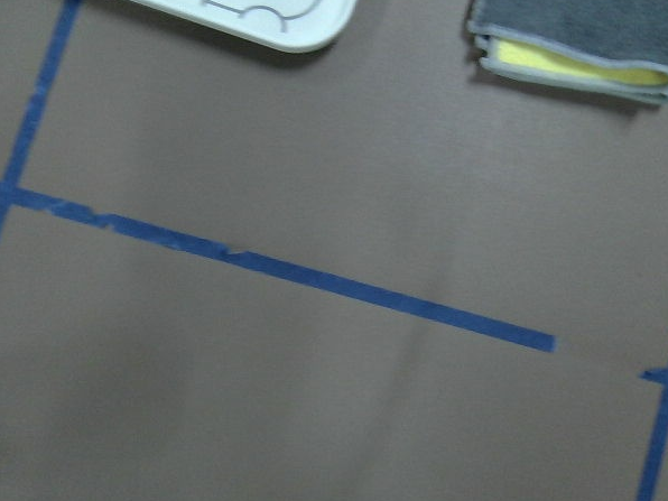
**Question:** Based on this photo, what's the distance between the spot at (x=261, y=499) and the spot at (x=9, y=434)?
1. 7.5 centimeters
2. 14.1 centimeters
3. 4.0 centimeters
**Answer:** 2. 14.1 centimeters

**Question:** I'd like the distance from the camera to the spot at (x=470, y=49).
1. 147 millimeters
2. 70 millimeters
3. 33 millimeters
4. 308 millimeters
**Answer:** 4. 308 millimeters

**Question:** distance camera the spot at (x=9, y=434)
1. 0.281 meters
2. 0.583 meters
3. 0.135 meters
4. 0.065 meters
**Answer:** 1. 0.281 meters

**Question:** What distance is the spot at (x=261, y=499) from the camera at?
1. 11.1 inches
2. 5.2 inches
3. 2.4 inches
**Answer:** 1. 11.1 inches

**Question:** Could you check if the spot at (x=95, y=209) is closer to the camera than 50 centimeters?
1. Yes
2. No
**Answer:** 1. Yes

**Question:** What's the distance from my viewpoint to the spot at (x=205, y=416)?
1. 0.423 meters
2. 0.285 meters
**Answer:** 2. 0.285 meters

